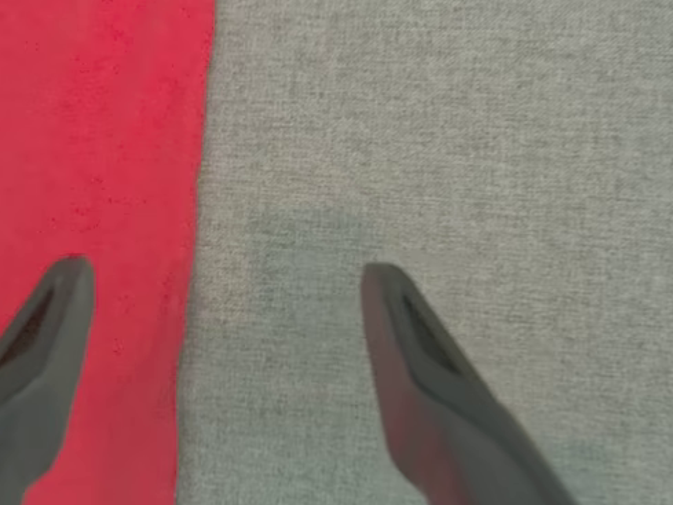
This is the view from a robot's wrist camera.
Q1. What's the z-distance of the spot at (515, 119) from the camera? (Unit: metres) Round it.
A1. About 0.21 metres.

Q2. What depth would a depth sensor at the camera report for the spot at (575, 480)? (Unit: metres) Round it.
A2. About 0.21 metres.

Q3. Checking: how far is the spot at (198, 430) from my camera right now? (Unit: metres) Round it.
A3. About 0.20 metres.

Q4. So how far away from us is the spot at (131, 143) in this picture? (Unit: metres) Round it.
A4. About 0.20 metres.

